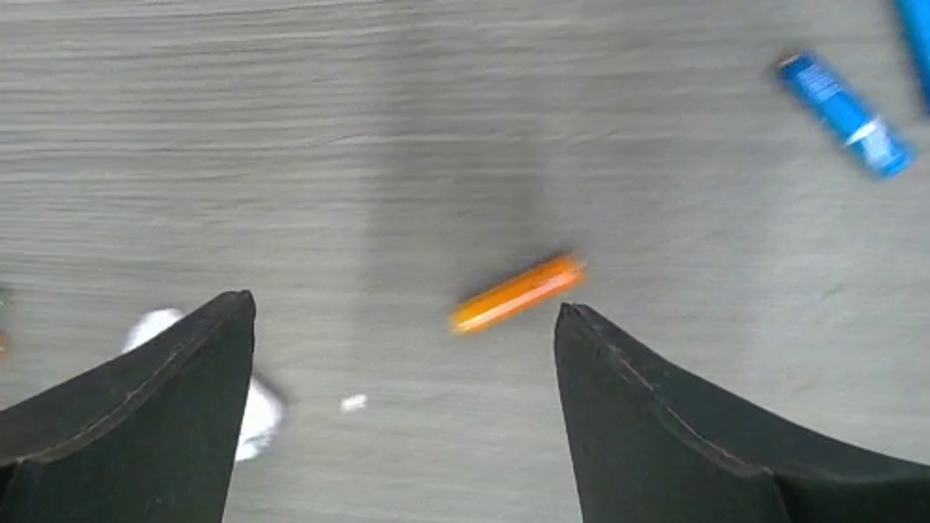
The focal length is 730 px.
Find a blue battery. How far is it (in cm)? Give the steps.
Location: (813, 81)
Opposite edges: (787, 58), (901, 169)
Span in the image = sqrt((901 - 787)^2 + (169 - 58)^2) = 159 px
Actual span: about 4.4 cm
Distance = focal length * actual span / span in the image = 730 * 4.4 / 159 = 20.2 cm
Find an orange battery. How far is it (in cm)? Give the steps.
Location: (559, 273)
Opposite edges: (452, 327), (581, 263)
Span in the image = sqrt((581 - 452)^2 + (327 - 263)^2) = 144 px
Actual span: about 4.6 cm
Distance = focal length * actual span / span in the image = 730 * 4.6 / 144 = 23.3 cm
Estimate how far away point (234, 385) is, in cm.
13.4
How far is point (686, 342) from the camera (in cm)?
22.8
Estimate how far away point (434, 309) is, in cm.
24.6
